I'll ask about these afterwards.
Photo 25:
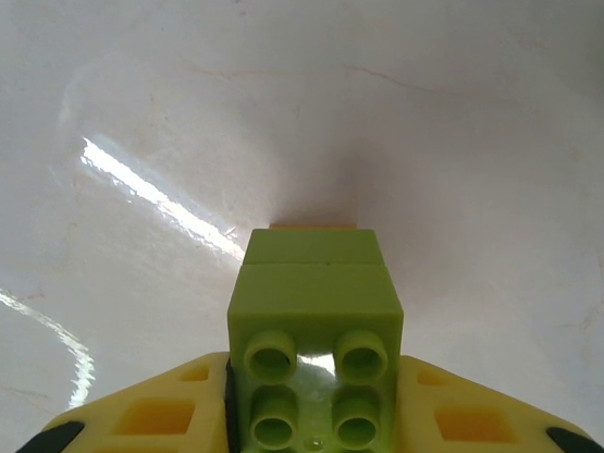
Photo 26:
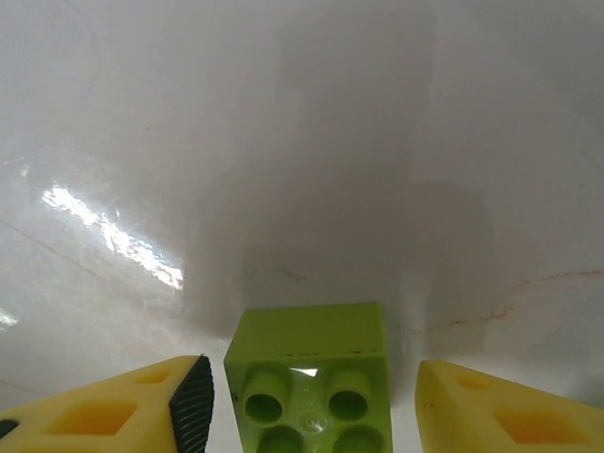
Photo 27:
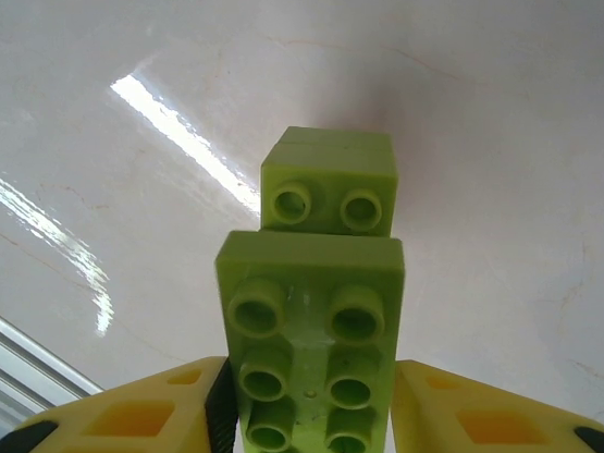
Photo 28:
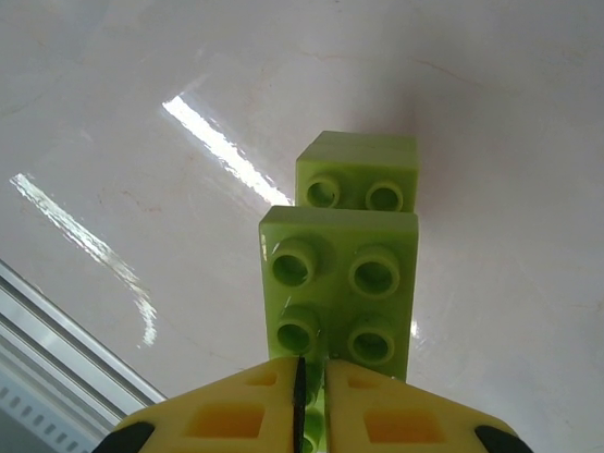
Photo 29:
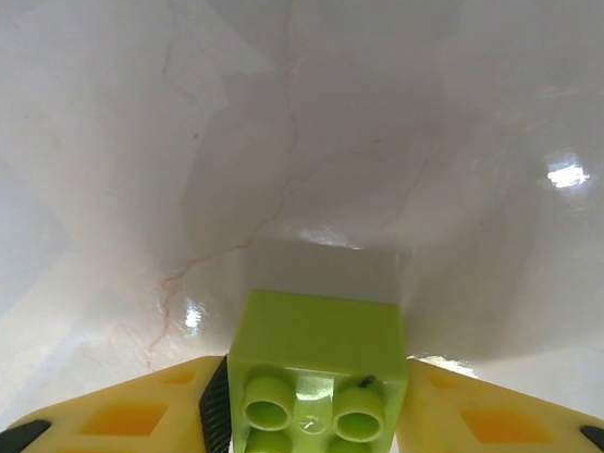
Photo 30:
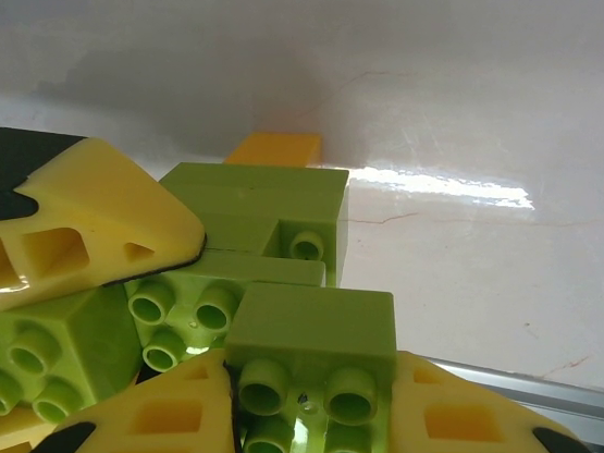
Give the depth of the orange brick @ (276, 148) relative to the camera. ~17.5 cm
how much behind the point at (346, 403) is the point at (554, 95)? ~7.7 cm
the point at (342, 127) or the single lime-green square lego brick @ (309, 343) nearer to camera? the single lime-green square lego brick @ (309, 343)
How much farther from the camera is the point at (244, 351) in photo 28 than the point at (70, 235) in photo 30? 15.6 cm
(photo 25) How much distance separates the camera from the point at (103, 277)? ~16.2 cm
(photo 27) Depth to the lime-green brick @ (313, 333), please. ~7.8 cm
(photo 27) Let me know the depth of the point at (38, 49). ~17.2 cm
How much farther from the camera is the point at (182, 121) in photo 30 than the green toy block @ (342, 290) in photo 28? 10.6 cm
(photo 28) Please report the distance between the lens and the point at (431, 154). ~17.8 cm
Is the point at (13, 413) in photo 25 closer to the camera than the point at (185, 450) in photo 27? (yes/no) no
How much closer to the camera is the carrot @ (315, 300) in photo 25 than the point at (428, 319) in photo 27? 12.2 cm
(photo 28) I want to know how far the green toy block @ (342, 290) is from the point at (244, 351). ~17.6 cm
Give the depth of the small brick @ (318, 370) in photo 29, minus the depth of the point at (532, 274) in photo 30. -12.3 cm
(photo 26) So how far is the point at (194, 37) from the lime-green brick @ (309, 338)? ~6.3 cm
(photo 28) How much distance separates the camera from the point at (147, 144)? ~20.8 cm
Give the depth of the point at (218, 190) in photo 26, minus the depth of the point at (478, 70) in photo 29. 2.8 cm
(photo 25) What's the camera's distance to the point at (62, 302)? ~16.7 cm
